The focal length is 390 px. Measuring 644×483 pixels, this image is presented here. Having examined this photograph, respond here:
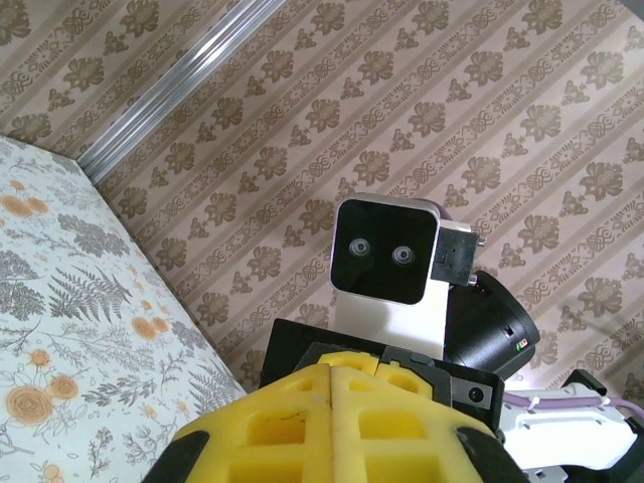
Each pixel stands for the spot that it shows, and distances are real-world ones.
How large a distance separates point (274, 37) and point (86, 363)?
668mm

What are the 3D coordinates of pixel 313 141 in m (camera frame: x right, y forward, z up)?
(-0.023, 0.753, 0.193)

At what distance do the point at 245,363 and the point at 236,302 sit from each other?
0.116m

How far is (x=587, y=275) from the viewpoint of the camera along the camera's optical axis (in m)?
0.653

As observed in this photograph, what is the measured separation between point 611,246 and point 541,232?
0.363ft

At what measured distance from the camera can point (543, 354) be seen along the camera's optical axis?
0.656 m

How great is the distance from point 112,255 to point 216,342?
0.249m

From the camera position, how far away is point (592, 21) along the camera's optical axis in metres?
0.680

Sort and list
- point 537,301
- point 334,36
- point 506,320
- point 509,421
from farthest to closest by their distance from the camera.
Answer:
point 334,36, point 537,301, point 509,421, point 506,320

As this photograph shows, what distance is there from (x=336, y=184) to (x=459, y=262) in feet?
1.935

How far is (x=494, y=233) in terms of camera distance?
684 millimetres

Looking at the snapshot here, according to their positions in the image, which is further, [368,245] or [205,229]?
[205,229]

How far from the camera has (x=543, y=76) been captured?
68.8 centimetres

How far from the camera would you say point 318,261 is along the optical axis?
0.732 meters

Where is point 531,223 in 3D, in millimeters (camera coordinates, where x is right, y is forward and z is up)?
(357, 674, 32)

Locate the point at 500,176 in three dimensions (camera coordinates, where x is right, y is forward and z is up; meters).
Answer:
(0.309, 0.689, 0.116)

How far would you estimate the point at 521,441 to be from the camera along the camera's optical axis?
0.303m

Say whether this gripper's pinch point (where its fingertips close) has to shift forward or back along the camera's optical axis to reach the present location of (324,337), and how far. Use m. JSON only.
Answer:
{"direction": "forward", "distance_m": 0.074}

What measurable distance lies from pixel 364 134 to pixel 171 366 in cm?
51.4

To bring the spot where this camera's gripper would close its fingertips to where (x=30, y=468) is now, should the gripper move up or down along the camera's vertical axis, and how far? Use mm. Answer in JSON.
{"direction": "down", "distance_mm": 151}

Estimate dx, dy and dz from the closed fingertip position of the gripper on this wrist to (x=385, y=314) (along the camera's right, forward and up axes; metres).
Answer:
(0.024, 0.073, 0.004)

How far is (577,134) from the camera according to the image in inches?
26.43

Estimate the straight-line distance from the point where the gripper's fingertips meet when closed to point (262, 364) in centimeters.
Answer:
68.2

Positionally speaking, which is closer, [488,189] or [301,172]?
[488,189]

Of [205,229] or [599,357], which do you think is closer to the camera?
[599,357]

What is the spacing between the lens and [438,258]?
0.530ft

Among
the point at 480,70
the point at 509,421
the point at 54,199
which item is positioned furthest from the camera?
the point at 480,70
